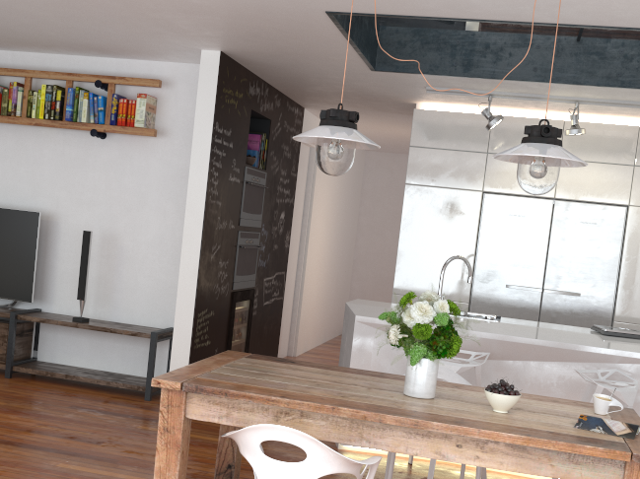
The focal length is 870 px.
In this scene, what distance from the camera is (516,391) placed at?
342 centimetres

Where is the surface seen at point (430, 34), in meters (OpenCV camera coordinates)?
(0.75, -1.39, 6.01)

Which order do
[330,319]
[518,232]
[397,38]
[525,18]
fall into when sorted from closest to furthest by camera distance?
1. [525,18]
2. [397,38]
3. [518,232]
4. [330,319]

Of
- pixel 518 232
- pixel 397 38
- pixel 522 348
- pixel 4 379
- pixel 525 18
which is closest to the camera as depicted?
pixel 525 18

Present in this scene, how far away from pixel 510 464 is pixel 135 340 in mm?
4178

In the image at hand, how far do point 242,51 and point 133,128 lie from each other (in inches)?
45.1

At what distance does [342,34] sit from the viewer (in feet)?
16.7

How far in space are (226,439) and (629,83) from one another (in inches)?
138

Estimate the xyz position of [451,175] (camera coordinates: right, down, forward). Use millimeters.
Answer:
(1068, -516, 7184)

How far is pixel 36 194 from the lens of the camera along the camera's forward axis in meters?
6.90

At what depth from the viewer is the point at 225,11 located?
4866mm

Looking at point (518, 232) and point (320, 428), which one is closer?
point (320, 428)

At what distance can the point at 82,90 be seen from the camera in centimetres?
665

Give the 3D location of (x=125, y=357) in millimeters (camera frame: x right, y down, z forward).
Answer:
(-1509, 915, 6734)

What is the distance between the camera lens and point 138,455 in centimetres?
485

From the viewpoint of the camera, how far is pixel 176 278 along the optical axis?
6.65m

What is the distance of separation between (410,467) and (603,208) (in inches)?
114

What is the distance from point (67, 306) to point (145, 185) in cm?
115

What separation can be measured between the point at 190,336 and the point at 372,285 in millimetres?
6123

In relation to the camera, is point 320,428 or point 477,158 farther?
point 477,158

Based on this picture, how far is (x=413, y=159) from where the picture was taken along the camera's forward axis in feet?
23.8

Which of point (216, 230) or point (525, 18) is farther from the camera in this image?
point (216, 230)

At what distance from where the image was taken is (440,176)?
720 centimetres
